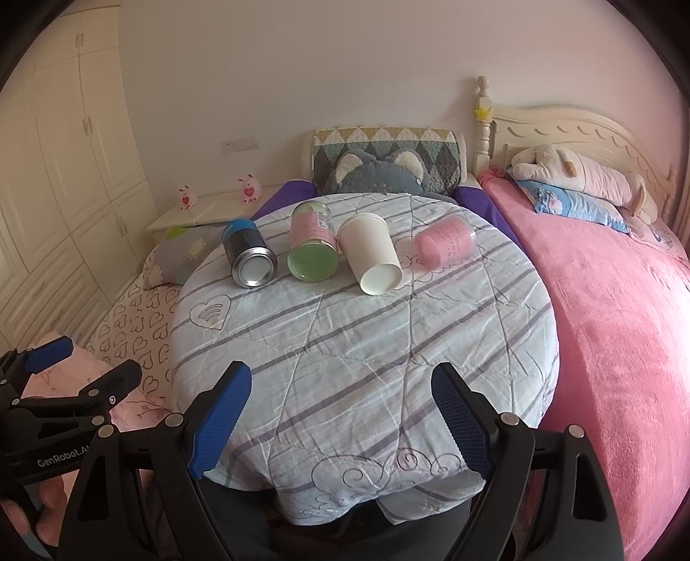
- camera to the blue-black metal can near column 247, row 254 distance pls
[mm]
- Around 328 mm.
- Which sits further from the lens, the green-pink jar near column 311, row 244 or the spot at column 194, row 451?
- The green-pink jar near column 311, row 244.
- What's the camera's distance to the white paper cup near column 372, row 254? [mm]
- Around 307 mm.
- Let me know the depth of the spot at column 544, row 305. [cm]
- Around 27.7 cm.
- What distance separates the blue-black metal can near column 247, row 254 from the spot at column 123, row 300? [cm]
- Around 135.0 cm.
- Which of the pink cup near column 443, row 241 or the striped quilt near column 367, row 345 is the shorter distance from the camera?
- The striped quilt.
